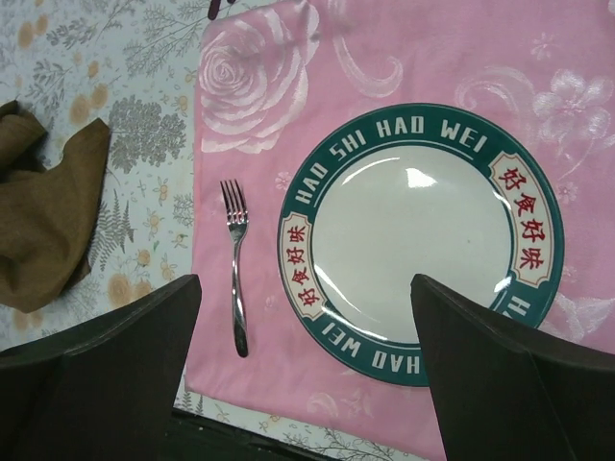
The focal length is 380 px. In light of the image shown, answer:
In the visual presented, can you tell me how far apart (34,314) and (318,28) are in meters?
0.520

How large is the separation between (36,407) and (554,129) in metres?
0.285

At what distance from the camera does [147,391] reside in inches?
4.02

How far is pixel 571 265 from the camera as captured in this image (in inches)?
9.25

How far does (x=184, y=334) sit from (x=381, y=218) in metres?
0.193

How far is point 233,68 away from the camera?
0.338m

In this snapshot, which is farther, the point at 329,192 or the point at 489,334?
the point at 329,192

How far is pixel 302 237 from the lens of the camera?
0.311m

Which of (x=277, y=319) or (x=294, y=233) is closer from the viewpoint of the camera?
(x=294, y=233)

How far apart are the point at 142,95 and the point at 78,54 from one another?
142 mm

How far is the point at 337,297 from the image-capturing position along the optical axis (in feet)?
0.990

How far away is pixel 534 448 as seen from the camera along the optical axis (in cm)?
7.1

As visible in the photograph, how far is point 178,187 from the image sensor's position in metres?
0.396

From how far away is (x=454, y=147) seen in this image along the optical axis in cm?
26.2

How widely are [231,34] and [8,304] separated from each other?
1.334 ft

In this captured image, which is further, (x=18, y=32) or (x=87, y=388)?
(x=18, y=32)

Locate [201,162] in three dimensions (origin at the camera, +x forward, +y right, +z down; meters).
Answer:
(0.368, -0.104, -0.070)

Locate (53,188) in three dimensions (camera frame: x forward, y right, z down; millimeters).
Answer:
(463, -316, -57)

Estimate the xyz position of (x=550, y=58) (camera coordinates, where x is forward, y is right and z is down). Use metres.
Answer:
(0.238, 0.155, -0.113)

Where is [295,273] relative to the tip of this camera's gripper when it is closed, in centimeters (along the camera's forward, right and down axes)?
(16.0, -0.9, 1.2)

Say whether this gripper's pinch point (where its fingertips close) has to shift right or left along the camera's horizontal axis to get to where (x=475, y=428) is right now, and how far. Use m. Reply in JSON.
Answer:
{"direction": "right", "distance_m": 0.043}

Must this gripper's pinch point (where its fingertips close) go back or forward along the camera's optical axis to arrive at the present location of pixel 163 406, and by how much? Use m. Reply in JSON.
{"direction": "back", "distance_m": 0.036}

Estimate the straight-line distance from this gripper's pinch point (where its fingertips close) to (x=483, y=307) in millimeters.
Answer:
67

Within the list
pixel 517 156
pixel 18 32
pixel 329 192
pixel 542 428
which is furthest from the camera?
pixel 18 32

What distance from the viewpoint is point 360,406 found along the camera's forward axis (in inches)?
11.56

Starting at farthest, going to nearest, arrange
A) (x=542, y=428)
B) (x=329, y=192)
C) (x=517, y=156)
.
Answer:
(x=329, y=192) → (x=517, y=156) → (x=542, y=428)

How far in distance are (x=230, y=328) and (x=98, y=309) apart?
0.204m
